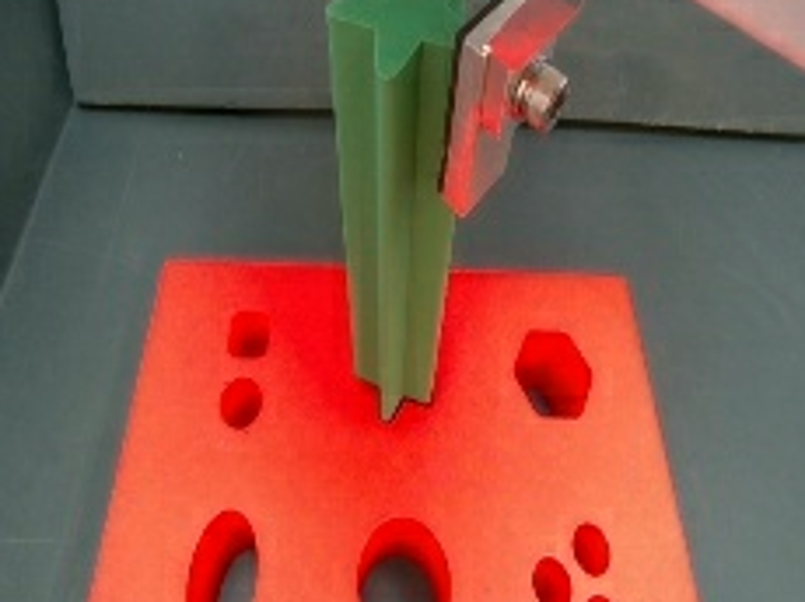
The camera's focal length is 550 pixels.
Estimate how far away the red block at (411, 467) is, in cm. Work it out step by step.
True span ≈ 23.0 cm
Edges: (120, 467), (666, 467)
Span in the image = 666 - 120 = 546 px
Depth = focal length * true span / span in the image = 550 * 23.0 / 546 = 23.2 cm
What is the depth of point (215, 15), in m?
0.372
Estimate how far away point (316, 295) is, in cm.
26.6
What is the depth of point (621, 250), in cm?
34.5
